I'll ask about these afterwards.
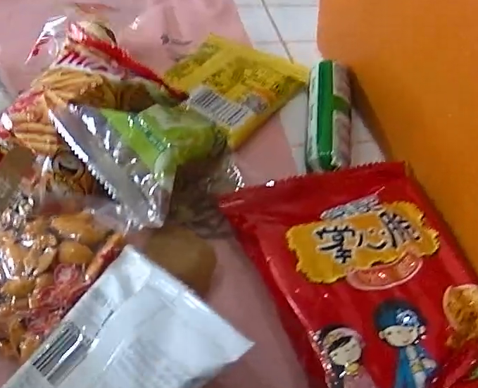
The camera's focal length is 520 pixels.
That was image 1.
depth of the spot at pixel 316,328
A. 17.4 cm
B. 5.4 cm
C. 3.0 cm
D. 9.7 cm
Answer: A
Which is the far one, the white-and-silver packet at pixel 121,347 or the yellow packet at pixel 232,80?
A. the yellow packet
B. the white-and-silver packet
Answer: A
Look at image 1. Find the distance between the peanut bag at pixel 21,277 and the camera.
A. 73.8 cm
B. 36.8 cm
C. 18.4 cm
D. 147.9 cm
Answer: C
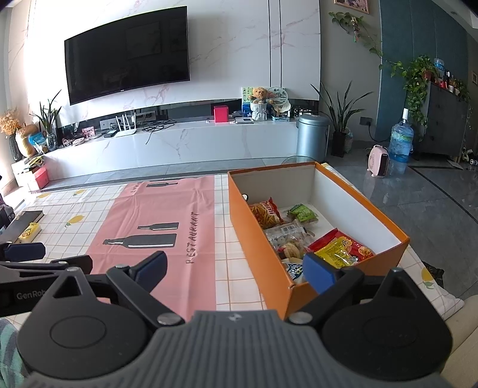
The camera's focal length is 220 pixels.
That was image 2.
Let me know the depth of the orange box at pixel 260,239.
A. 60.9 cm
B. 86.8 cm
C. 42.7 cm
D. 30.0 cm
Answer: D
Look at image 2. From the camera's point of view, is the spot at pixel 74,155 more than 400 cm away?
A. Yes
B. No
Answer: B
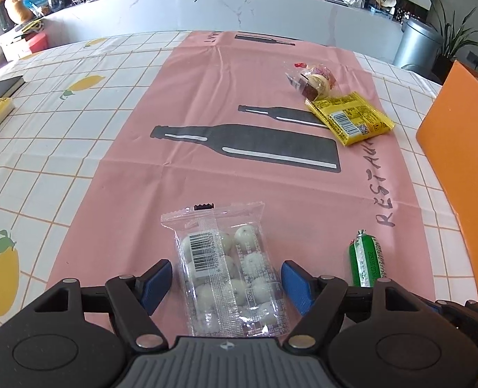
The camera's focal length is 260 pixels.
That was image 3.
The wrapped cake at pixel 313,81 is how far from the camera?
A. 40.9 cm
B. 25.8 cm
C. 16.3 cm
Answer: B
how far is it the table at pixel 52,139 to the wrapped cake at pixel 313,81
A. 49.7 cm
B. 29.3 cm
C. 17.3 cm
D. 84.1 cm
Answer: B
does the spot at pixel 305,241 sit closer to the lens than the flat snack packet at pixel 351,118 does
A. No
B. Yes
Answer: B
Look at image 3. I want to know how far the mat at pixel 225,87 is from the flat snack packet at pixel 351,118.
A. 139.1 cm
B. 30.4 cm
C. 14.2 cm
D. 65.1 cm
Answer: C
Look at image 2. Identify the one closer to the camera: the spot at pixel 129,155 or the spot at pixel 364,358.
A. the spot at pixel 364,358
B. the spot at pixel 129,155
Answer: A
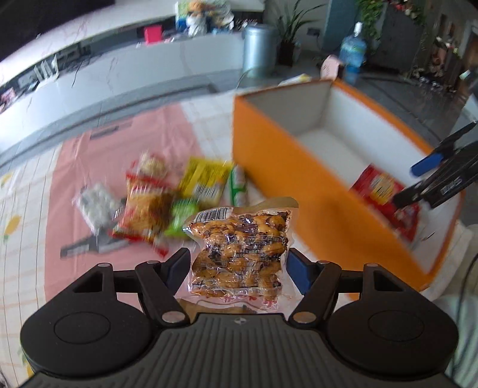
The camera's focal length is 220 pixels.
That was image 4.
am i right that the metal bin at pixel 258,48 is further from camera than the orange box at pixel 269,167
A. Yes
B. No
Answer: A
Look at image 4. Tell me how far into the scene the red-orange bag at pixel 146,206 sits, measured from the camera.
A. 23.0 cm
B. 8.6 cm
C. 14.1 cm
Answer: A
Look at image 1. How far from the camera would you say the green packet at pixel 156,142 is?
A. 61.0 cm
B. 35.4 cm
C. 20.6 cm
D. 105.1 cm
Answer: C
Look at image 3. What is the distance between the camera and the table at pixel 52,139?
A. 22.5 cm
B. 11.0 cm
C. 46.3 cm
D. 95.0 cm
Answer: A
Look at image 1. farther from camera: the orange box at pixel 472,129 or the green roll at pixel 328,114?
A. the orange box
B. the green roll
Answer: B
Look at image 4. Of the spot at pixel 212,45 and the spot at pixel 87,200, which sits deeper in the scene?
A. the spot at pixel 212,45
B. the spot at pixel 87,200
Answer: A
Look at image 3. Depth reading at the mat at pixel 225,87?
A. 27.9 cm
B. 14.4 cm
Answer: A
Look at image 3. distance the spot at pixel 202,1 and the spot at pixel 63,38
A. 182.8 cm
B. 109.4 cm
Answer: B
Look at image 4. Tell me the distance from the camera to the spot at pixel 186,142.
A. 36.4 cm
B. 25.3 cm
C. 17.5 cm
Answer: A
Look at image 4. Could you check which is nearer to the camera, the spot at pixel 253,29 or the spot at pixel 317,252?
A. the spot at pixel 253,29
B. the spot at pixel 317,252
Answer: B
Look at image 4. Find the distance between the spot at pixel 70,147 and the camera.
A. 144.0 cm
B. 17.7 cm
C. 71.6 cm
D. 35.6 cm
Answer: D
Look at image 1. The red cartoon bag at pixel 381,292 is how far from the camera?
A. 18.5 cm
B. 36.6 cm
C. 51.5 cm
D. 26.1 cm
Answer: A
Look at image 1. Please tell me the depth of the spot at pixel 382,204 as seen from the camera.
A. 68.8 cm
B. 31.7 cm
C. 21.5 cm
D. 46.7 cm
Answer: C
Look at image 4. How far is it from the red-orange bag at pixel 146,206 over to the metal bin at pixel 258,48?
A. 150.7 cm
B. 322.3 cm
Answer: A
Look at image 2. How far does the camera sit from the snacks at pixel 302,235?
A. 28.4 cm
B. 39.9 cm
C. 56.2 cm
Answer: B
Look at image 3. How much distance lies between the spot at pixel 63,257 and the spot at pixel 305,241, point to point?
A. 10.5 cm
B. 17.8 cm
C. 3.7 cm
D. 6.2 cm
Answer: B
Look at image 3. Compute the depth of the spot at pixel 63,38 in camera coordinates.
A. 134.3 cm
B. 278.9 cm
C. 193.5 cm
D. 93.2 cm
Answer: A
